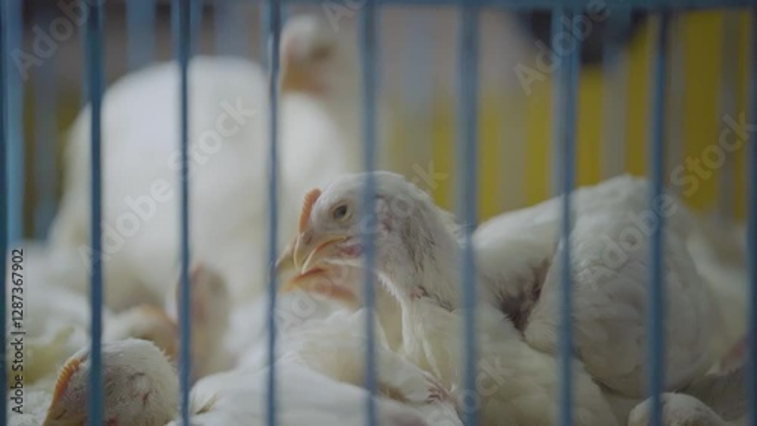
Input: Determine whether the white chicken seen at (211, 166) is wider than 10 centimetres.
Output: yes
